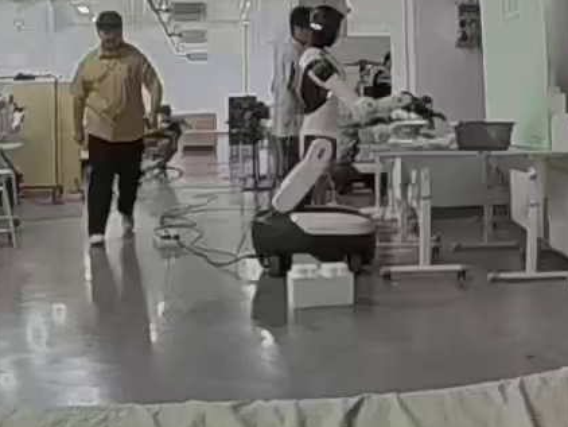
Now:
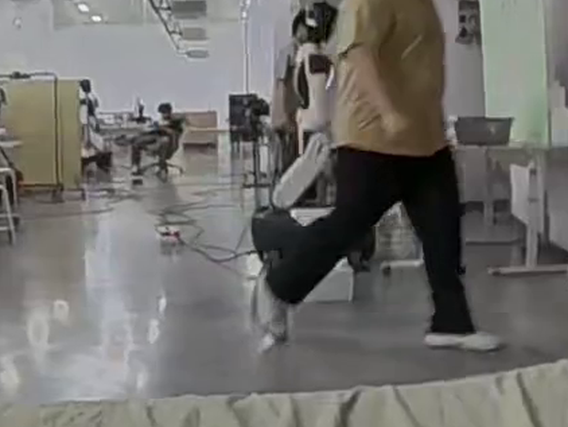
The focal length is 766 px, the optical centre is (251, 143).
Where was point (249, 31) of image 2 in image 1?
[249, 34]
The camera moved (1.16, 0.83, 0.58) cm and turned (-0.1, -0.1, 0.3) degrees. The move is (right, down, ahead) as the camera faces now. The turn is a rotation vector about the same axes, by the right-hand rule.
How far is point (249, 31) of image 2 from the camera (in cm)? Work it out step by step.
In image 1: (249, 34)
Lens distortion: small
Without the rotation = (249, 34) rotated by (0.1, 0.1, -0.3) degrees = (250, 33)
Shift in y = 33 - 31 = 2 px, too small to triangulate
Depth ≈ 760.2 cm
